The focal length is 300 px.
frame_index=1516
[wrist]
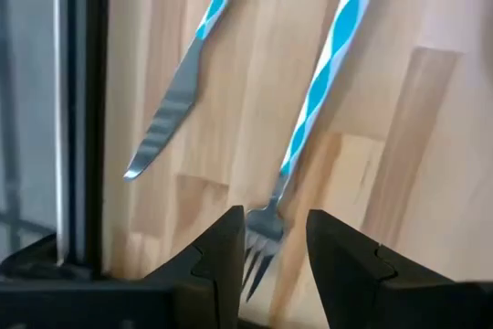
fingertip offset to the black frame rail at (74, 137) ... left: 132 millimetres, up: 5 millimetres, forward: 102 millimetres
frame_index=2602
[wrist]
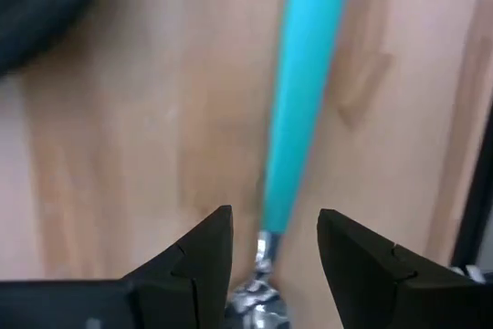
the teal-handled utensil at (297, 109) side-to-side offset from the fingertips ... right: 7 millimetres
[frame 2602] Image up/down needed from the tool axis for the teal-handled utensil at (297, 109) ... up
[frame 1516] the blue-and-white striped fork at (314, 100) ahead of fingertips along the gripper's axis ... 72 millimetres
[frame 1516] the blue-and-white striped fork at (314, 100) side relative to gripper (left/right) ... right
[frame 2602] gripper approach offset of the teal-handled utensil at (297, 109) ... 13 millimetres
